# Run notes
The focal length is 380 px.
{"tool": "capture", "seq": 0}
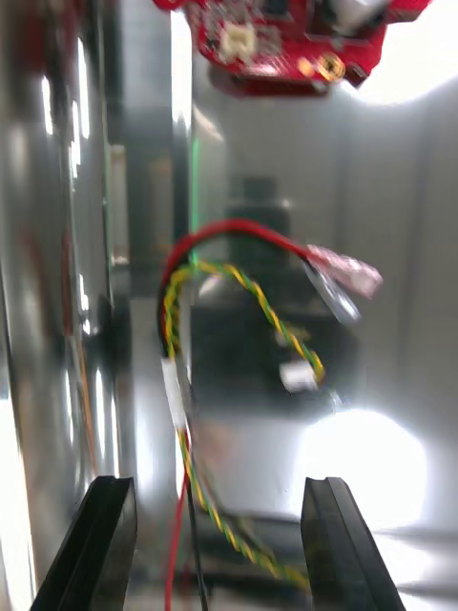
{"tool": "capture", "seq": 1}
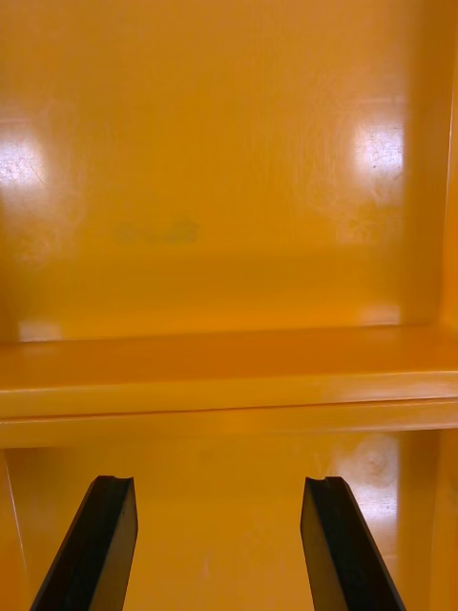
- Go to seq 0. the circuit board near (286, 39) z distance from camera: 3.8 inches
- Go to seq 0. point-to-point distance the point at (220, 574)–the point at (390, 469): 3.2 inches
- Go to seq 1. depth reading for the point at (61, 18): 8.1 inches
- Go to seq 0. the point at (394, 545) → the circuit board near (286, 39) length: 6.8 inches
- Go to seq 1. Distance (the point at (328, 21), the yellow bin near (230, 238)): 5.1 inches
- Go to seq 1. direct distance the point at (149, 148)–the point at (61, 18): 3.2 inches
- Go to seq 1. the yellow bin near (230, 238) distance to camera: 9.1 inches
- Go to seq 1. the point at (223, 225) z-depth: 9.0 inches
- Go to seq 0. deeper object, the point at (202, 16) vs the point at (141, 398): The point at (141, 398)
